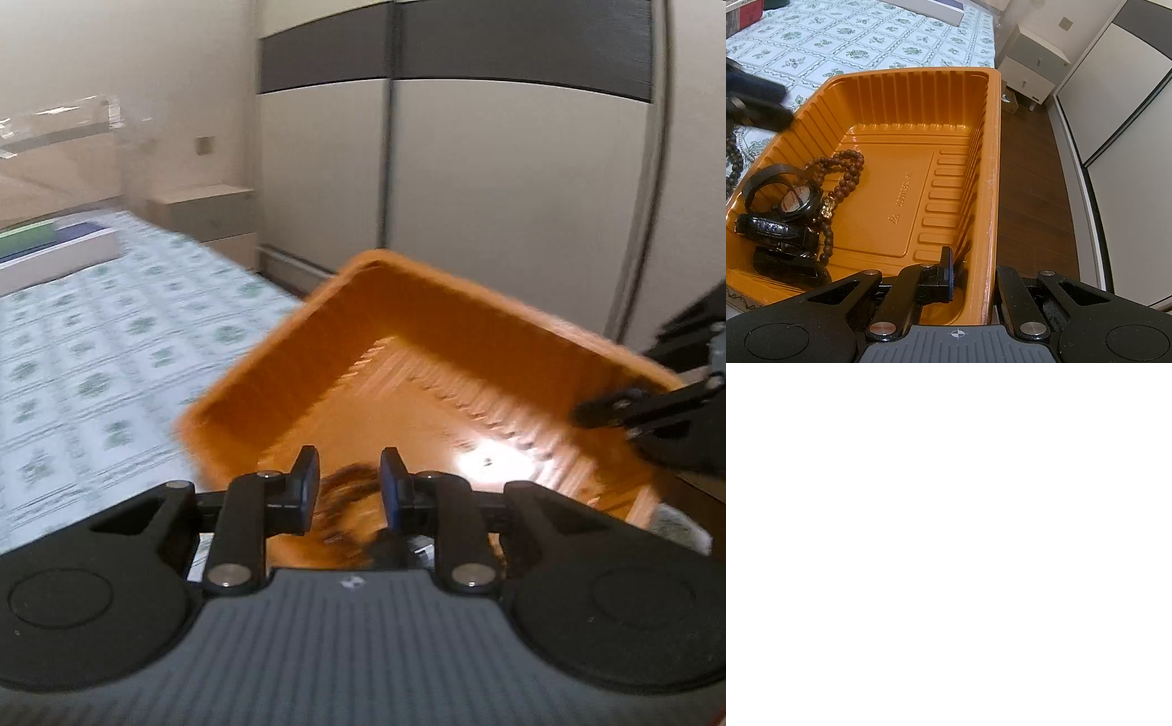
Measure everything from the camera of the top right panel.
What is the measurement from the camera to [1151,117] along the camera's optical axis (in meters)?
0.891

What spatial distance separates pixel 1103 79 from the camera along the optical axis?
4.318 ft

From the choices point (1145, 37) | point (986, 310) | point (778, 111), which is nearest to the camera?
point (986, 310)

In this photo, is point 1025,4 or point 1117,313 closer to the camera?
point 1117,313

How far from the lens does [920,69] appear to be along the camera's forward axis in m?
0.268

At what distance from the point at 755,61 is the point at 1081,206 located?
1.378m

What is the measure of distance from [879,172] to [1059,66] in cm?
164.4

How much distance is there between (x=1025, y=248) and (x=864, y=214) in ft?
3.011

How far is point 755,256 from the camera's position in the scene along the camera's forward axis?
150 mm

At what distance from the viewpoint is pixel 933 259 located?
0.179 meters

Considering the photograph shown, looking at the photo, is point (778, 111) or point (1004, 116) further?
point (1004, 116)

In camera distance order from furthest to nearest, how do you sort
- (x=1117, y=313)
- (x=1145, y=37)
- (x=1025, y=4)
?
(x=1025, y=4)
(x=1145, y=37)
(x=1117, y=313)

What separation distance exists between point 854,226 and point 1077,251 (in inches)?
45.73

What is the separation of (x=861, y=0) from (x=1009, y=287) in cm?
89.9

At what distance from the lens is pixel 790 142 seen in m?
0.219

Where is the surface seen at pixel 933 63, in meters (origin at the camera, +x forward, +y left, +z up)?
(0.518, 0.034, 0.256)

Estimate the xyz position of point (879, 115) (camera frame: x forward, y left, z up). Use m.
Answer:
(0.300, 0.085, 0.081)

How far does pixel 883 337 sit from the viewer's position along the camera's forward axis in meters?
0.049

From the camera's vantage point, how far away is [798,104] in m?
0.303

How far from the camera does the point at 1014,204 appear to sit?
1.134 m

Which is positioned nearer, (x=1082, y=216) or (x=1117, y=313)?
(x=1117, y=313)

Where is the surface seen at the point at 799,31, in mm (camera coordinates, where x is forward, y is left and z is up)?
(428, 333, 337)

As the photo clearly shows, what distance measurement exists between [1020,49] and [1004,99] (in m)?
0.356
